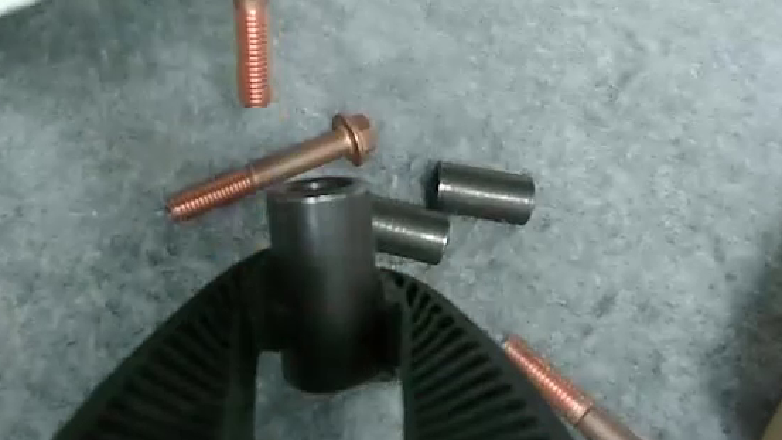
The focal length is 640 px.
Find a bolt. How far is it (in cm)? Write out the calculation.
Position in the image: (351, 139)
Edge pixels: (181, 192), (374, 131)
Span in pixels = sqrt((374 - 181)^2 + (192 - 131)^2) = 202 px
Actual span ≈ 6.8 cm
Distance = focal length * actual span / span in pixels = 640 * 6.8 / 202 = 21.5 cm
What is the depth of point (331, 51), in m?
0.261
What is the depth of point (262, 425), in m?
0.172
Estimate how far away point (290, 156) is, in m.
0.216
